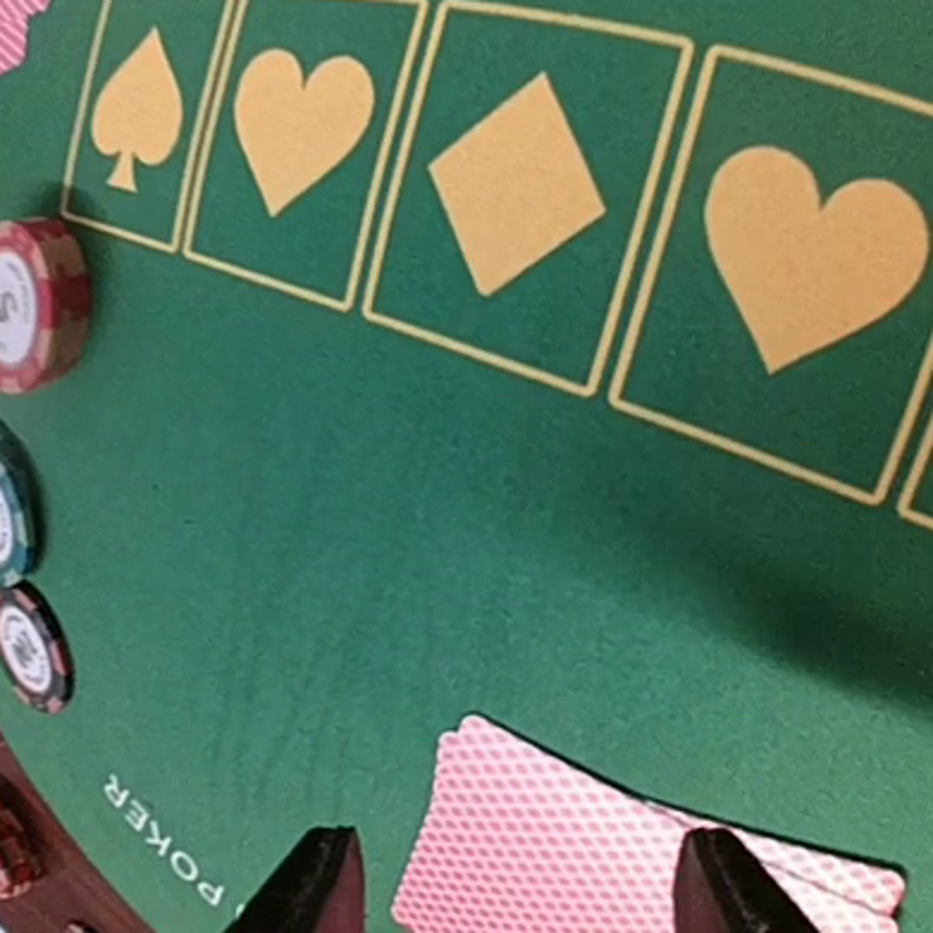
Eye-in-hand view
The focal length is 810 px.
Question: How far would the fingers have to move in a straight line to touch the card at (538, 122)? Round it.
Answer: approximately 11 cm

